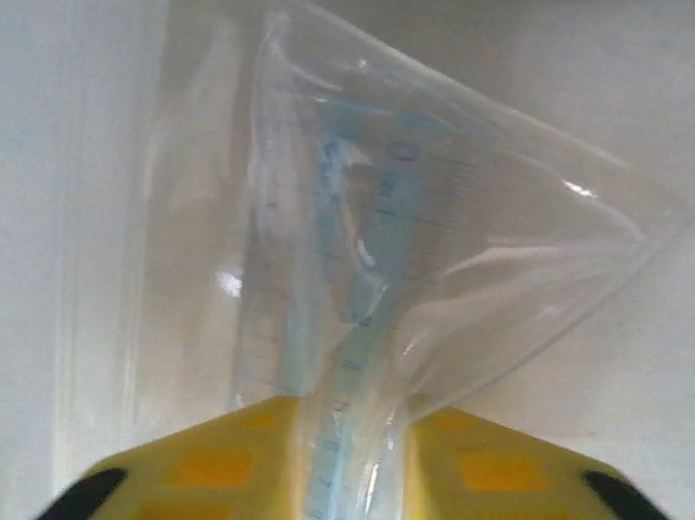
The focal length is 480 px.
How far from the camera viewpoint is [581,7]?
6.2 centimetres

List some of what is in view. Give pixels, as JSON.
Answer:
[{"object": "clear ruler sleeve", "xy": [472, 236]}]

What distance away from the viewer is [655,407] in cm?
8.8

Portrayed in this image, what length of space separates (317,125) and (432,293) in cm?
3.3

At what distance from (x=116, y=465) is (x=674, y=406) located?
9.3 cm

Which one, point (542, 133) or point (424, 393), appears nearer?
point (542, 133)

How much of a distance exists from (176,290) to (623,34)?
8.0cm

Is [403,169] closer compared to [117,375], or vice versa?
[403,169]

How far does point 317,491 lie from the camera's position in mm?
95

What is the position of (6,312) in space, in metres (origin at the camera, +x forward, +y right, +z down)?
(0.095, -0.068, 0.010)

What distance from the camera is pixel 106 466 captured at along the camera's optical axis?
0.215 feet

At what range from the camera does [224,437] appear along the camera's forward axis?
74 millimetres

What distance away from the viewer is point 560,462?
6.7cm

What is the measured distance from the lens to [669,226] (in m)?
0.073

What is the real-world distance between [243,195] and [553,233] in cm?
5.0

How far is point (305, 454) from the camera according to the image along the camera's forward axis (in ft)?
0.300

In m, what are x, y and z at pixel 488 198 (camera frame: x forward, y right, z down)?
(0.074, 0.022, -0.010)
